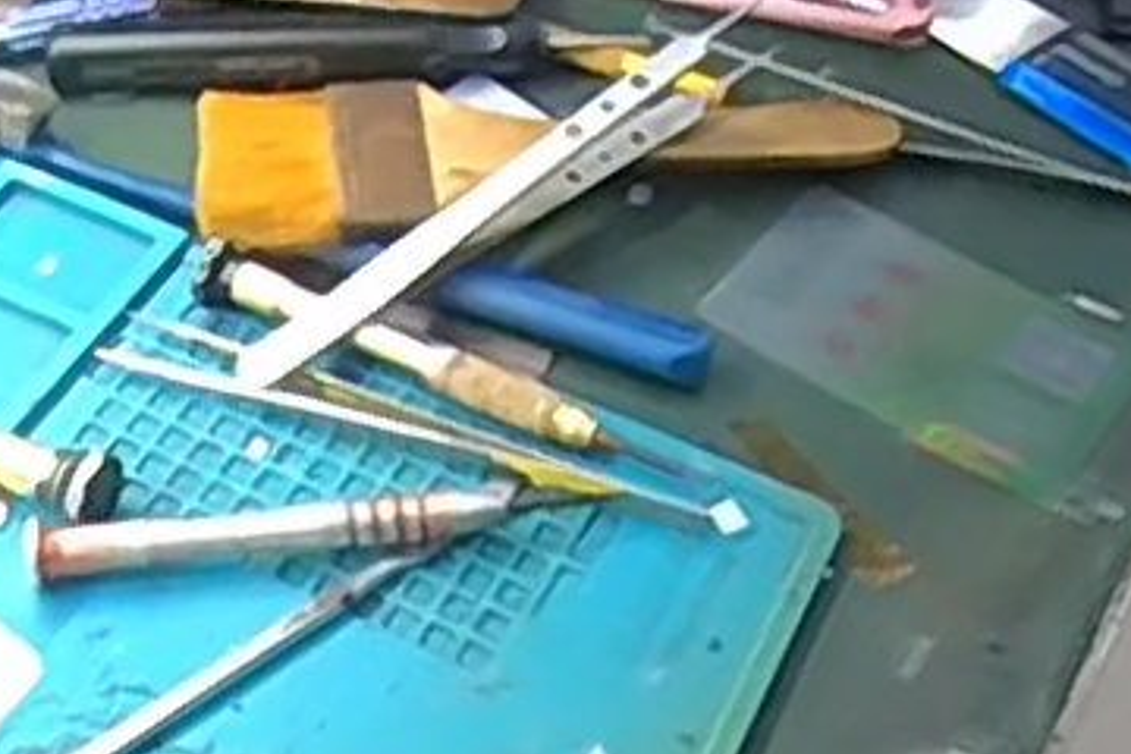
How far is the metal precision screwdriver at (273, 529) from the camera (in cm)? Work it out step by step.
Edges: (31, 559), (511, 507)
Physical size across the line of sight ~ 9.5 cm
Apparent size = sqrt((511 - 31)**2 + (559 - 507)**2) = 483 px
Focal length ~ 1860 px
Distance = focal length * physical size / apparent size = 1860 * 9.5 / 483 = 36.6 cm
